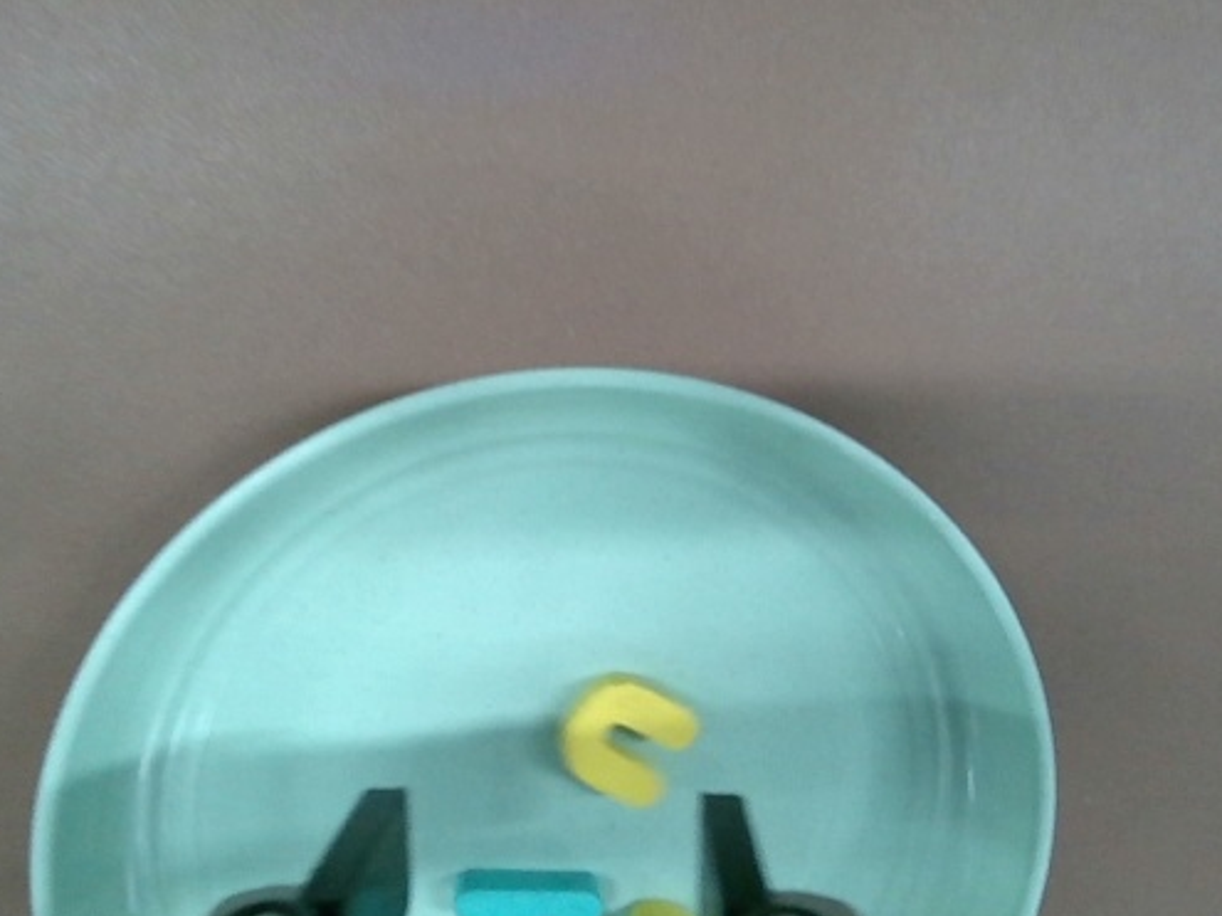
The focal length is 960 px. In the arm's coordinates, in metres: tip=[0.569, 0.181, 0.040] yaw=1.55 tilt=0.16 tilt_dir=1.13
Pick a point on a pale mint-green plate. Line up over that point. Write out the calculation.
Pale mint-green plate: at (386, 616)
Going straight down, the gripper lands at: (541, 746)
Gap right in the picture ≈ -0.030 m
Gap up in the picture ≈ 0.030 m
Picture right, in the arm's axes = (cos(yaw), sin(yaw)) = (cos(1.55), sin(1.55)) = (0.021, 1.000)
Picture up, in the arm's axes = (-sin(yaw), cos(yaw)) = (-1.000, 0.021)
Move = gap right × picture right + gap up × picture up = -0.030 × (0.021, 1.000) + 0.030 × (-1.000, 0.021) = (-0.031, -0.029) m
New position = tip + move = (0.569, 0.181) + (-0.031, -0.029) = (0.538, 0.152) m
Distance to move = √((-0.031)² + (-0.029)²) = 0.042 m
Lined up before moving (within 0.02 m)? 0.042 ≥ 0.02, so no
